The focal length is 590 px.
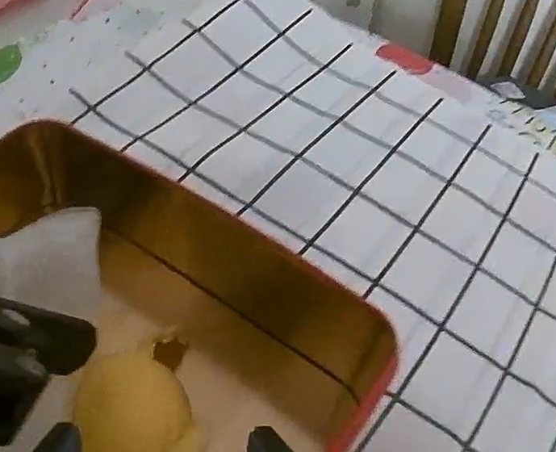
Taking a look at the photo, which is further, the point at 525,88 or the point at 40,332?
the point at 525,88

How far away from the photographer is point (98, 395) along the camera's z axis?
7.49 inches

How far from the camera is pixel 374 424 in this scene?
23.6 cm

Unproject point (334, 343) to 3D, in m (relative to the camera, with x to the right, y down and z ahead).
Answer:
(0.022, 0.043, 0.221)

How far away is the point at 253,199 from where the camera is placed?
31.5 cm

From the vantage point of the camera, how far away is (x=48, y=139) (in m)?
0.248

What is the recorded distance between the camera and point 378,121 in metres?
0.374

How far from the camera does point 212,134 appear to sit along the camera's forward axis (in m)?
0.344

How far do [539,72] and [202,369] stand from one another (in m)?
0.897

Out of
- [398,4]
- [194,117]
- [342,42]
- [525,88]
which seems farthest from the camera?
[398,4]

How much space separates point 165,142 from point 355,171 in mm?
108

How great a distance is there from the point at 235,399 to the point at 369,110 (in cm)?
21.9

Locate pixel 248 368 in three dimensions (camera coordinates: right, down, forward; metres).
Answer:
(-0.012, 0.058, 0.242)

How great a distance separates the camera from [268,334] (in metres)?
0.245

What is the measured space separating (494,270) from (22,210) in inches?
9.40

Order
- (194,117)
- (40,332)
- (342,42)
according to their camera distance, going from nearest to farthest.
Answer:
(40,332) → (194,117) → (342,42)

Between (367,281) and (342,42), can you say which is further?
(342,42)

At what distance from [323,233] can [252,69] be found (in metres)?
0.143

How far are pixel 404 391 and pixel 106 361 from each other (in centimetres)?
12.8

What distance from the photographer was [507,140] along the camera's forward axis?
38.8 cm

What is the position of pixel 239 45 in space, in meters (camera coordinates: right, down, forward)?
(-0.023, -0.122, 0.396)

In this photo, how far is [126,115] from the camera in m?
0.346

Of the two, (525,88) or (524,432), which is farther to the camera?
(525,88)
